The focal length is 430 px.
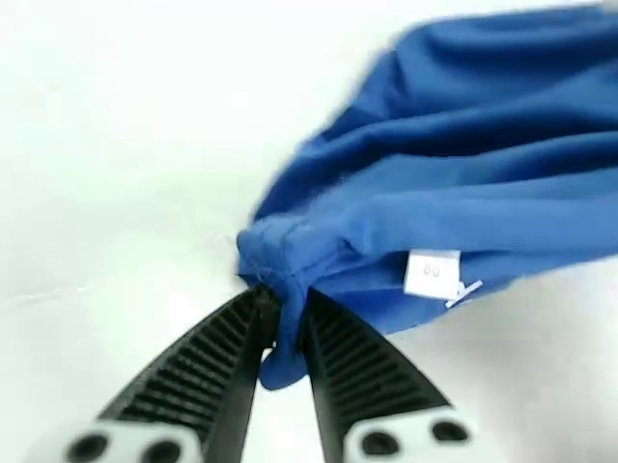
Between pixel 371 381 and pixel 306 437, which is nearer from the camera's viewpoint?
pixel 371 381

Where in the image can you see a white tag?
(433, 273)

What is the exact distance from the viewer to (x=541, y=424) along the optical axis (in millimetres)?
277

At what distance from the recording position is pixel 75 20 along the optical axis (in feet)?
1.058

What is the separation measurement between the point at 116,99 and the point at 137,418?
11.55 inches

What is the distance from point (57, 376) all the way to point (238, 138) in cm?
22.3

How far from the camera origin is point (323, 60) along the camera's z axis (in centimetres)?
29.7

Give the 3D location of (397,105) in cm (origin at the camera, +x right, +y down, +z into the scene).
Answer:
(5.5, -7.8, 26.9)

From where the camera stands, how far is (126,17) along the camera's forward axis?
0.317 meters

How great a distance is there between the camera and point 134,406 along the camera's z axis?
82 millimetres

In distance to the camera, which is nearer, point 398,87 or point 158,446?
point 158,446

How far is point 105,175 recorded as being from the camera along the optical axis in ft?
1.052

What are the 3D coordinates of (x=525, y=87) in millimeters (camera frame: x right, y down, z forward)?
(124, -83, 251)

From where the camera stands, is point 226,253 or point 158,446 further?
point 226,253

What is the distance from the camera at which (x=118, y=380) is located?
1.048ft

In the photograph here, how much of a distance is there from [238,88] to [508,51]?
0.172 metres

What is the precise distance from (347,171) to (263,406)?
17.1 cm

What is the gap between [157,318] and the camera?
31.5cm
